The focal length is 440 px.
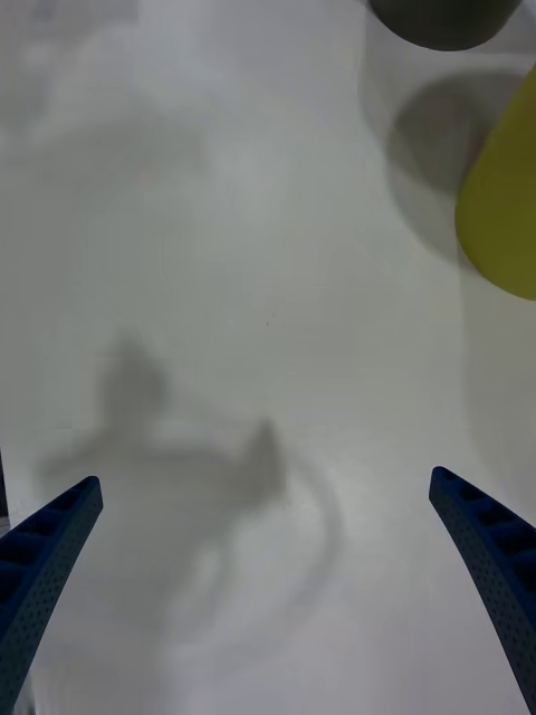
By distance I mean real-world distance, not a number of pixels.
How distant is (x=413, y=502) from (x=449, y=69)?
423 millimetres

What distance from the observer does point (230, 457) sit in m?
0.35

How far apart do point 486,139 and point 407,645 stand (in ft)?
1.50

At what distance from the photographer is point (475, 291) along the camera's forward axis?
0.39 meters

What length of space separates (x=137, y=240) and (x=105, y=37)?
0.23 metres

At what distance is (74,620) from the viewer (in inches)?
12.35

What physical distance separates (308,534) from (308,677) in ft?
0.33

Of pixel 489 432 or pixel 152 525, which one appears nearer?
pixel 152 525

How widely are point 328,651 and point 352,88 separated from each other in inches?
19.59

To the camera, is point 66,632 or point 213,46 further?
point 213,46

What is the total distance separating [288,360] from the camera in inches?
14.49

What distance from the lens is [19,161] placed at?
0.39 metres

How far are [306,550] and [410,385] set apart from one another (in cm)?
15.7

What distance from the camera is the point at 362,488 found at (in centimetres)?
34.9

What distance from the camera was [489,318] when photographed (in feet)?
1.26

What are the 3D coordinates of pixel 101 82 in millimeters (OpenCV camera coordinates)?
(-156, -269, 418)

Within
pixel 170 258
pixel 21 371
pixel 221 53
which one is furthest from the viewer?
pixel 221 53

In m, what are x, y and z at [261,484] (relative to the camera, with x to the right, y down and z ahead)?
(-0.001, 0.097, 0.346)

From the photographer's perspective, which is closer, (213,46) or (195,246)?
(195,246)

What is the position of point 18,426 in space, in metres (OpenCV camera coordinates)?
(-0.191, 0.051, 0.340)

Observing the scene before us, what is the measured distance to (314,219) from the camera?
39.6 centimetres

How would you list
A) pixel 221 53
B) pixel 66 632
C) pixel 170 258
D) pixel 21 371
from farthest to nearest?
pixel 221 53 > pixel 170 258 > pixel 21 371 > pixel 66 632

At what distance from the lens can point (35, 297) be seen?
1.196ft
